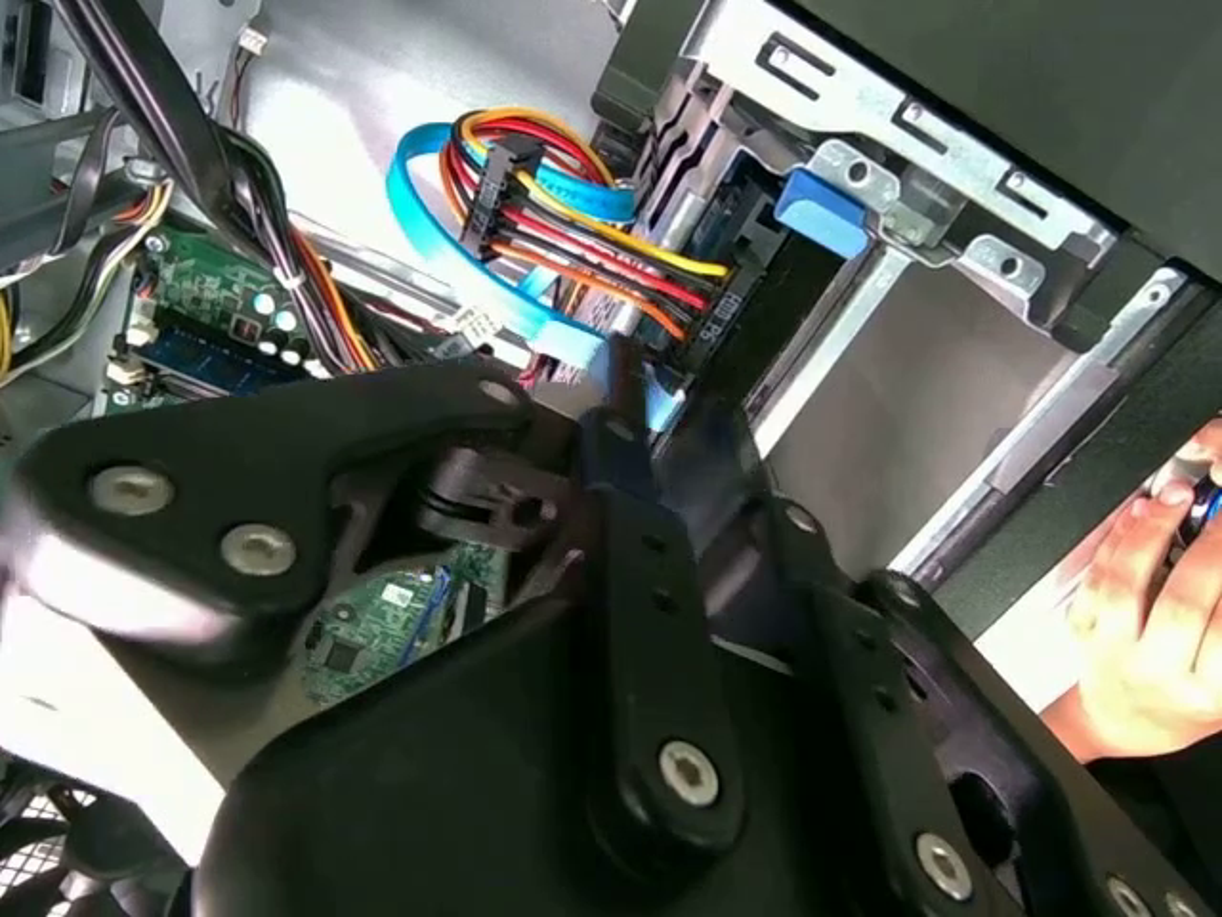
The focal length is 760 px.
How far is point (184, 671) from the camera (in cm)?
6.4
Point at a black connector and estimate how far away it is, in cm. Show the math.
Location: (516, 153)
Edges: (468, 250), (524, 138)
Size in pixels = √((524 - 468)² + (250 - 138)²) = 125 px
True size ≈ 2.4 cm
Distance from the camera = focal length × true size / size in pixels = 760 × 2.4 / 125 = 14.6 cm
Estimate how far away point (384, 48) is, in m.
0.26
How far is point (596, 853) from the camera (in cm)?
6.2
